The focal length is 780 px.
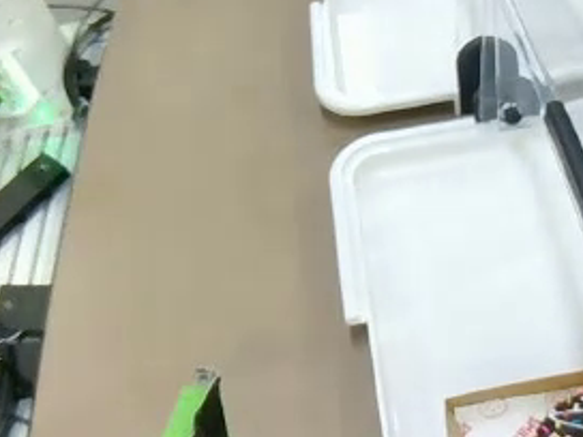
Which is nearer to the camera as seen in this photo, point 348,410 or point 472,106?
point 348,410

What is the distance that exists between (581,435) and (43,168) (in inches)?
29.83

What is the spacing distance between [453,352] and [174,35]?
20.22 inches

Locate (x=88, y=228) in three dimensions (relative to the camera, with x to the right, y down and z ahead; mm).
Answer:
(-185, 9, 692)

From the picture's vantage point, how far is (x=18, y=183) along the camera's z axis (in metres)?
0.96

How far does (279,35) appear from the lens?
0.81 metres

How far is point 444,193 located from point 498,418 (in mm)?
207

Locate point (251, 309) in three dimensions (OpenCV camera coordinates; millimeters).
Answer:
(-31, 70, 595)

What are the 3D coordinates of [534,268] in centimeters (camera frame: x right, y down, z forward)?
(17.9, 3.8, 55.4)

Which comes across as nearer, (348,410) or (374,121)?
(348,410)

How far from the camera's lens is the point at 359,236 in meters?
0.59

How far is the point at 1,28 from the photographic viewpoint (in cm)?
98.3

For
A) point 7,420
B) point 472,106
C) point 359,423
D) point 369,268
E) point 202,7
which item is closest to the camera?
point 359,423

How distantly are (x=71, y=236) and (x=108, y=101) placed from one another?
0.18 meters

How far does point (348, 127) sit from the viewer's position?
701mm

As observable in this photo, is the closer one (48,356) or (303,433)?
(303,433)

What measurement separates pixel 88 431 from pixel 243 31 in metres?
0.47

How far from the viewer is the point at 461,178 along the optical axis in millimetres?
621

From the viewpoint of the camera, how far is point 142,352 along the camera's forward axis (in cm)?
59.2

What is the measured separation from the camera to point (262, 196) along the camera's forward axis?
669 mm

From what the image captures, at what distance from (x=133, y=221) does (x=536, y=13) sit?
39.0 centimetres

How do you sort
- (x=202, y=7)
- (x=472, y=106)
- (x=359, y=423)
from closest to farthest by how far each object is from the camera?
(x=359, y=423), (x=472, y=106), (x=202, y=7)

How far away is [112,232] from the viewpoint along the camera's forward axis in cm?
68.3
